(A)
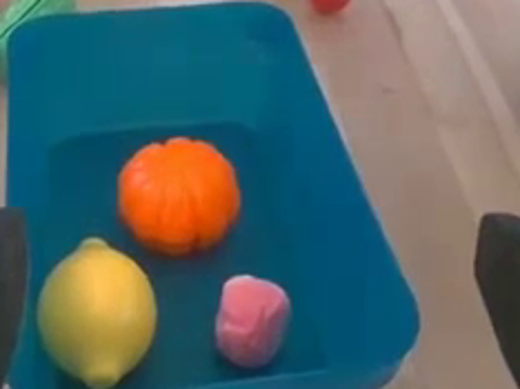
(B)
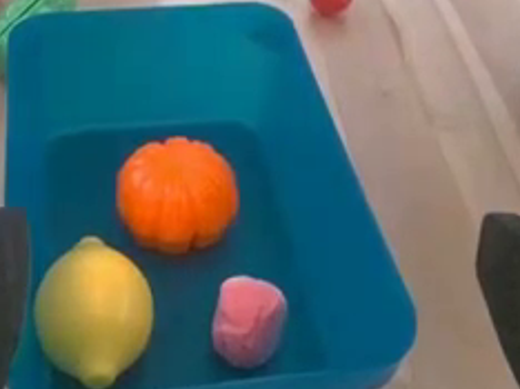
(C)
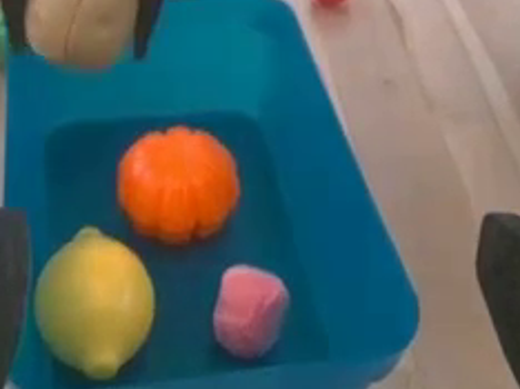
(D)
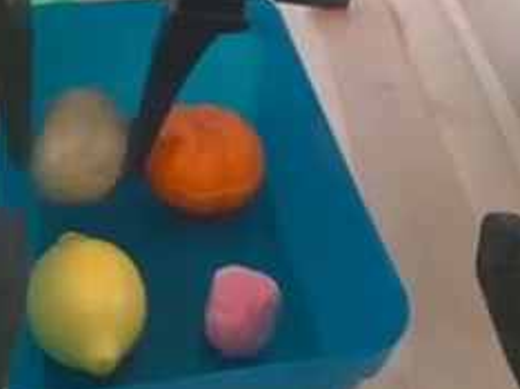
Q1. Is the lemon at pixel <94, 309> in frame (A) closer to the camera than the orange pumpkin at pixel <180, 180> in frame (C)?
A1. yes

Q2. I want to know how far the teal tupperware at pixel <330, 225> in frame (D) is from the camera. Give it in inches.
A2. 10.9

